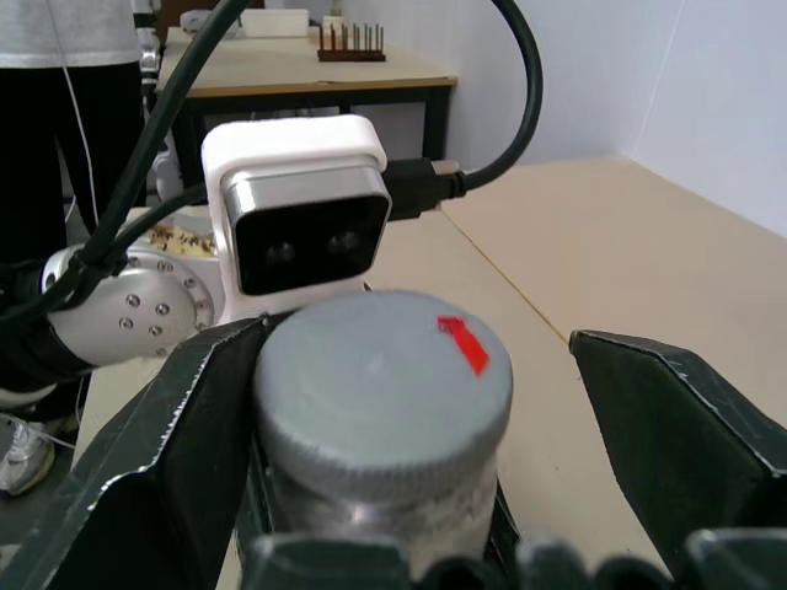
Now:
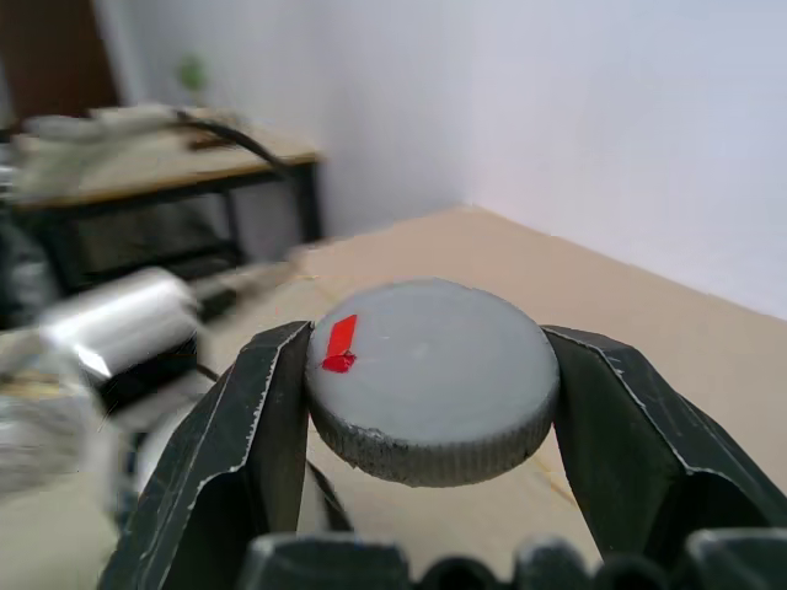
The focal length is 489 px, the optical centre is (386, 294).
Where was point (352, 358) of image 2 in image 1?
moved
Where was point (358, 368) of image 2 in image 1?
moved
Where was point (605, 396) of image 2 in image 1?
on the gripper
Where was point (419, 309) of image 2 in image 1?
moved
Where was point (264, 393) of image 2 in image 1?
on the gripper
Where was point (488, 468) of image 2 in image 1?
on the gripper
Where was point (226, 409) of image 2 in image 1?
on the gripper
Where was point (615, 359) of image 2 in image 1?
on the gripper
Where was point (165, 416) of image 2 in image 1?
hidden
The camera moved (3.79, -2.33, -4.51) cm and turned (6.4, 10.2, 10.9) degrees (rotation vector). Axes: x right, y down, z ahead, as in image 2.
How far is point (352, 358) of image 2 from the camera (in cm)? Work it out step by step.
Same point in image 1: it moved, so can't triangulate
Estimated depth ≈ 9.1 cm
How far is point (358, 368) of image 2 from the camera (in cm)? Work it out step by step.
Same point in image 1: it moved, so can't triangulate
Estimated depth ≈ 8.9 cm
